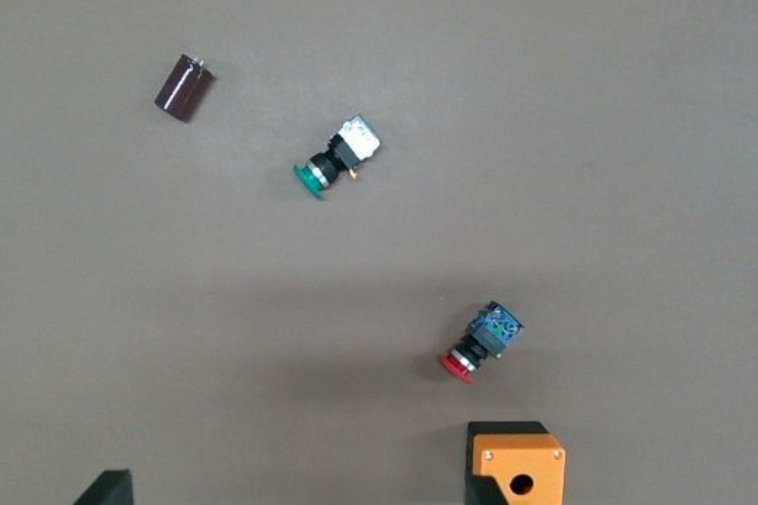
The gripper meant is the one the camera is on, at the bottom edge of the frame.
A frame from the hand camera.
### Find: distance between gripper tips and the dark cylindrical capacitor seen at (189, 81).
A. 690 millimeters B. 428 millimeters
B.

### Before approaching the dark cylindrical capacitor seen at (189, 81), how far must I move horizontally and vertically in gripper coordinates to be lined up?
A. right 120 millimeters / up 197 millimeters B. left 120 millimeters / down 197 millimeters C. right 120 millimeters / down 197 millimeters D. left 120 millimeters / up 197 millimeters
D.

